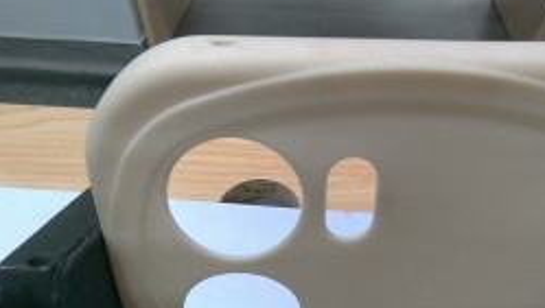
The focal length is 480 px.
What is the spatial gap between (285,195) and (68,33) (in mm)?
1362

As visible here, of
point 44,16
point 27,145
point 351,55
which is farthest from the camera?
point 44,16

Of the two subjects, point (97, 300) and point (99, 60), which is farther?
point (99, 60)

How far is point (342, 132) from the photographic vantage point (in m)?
0.064

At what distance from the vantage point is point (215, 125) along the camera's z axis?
0.213 ft

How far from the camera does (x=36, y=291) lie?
64 millimetres

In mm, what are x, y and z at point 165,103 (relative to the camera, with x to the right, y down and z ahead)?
(-14, -7, 64)

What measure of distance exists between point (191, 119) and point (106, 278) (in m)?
0.030

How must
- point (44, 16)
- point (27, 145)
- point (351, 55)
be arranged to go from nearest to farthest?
point (351, 55)
point (27, 145)
point (44, 16)

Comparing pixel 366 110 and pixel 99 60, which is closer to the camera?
pixel 366 110

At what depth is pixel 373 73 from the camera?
0.196 ft

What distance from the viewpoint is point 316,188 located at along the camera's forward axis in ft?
0.225

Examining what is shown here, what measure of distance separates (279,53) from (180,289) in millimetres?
41

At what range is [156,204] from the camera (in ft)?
0.233

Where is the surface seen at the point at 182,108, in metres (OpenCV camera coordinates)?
(-0.012, -0.006, 0.064)

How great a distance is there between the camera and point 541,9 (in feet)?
4.339

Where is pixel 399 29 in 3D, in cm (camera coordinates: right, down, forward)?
(43.7, -42.8, 159.8)

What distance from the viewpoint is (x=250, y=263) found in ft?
0.242

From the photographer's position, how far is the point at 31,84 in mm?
1458

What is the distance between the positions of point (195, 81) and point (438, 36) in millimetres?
1655

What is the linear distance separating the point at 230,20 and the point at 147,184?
5.449 ft

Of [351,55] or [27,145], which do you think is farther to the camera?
[27,145]

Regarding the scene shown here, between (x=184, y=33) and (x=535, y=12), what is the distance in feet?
3.632
